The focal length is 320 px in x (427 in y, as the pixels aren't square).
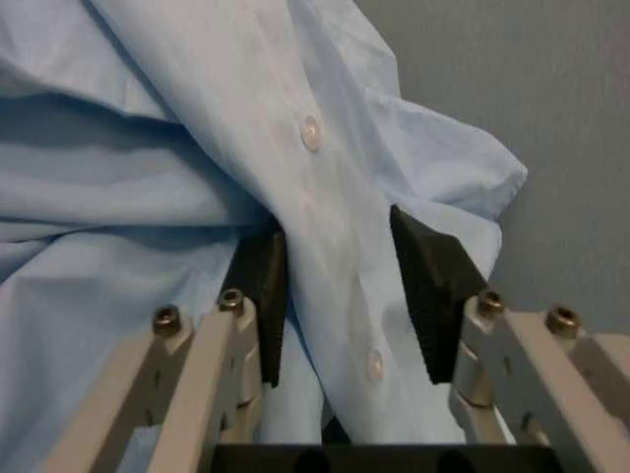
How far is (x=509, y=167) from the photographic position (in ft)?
1.10

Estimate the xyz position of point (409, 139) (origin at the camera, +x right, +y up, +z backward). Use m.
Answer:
(0.096, 0.072, -0.313)

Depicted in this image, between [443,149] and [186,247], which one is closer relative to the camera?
[186,247]

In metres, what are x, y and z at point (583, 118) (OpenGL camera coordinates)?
(0.273, 0.090, -0.316)

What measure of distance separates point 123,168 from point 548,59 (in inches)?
15.14

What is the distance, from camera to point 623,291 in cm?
33.6

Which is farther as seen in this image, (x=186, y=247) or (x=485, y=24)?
(x=485, y=24)

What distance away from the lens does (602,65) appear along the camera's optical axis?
0.983 ft

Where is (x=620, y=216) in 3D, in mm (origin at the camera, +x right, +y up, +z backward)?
(315, 16, -321)

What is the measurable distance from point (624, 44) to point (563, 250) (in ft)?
0.51

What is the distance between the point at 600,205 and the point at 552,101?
9.6 cm

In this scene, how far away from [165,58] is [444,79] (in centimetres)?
33.6

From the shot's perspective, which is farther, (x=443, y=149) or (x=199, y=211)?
(x=443, y=149)

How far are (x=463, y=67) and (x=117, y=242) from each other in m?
0.37

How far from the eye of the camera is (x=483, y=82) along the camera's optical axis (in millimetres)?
349

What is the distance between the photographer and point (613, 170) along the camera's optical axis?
31.5 centimetres

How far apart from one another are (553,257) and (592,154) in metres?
0.09

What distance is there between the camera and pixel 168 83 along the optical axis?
12.0 cm

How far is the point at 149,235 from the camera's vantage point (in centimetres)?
13.4

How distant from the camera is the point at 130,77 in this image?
0.12m

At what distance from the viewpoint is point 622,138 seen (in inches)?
12.04
